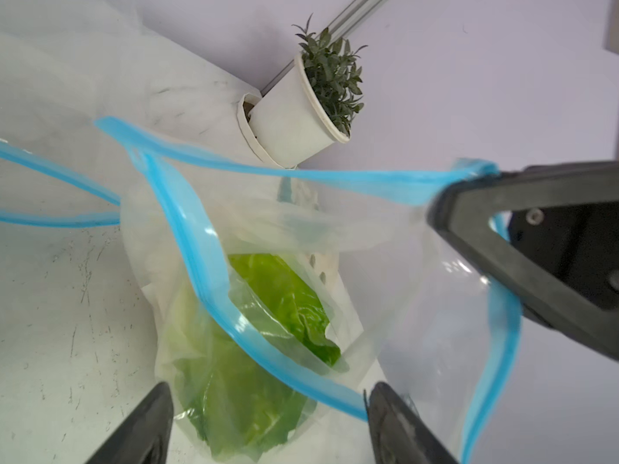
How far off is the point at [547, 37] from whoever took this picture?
52.4 centimetres
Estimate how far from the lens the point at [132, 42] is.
37.4 centimetres
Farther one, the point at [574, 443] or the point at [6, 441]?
the point at [574, 443]
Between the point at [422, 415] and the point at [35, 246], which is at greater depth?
the point at [422, 415]
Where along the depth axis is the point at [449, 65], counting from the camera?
58.1 centimetres
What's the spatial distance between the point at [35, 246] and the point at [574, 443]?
82.7 centimetres
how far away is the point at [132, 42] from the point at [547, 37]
64.4 centimetres
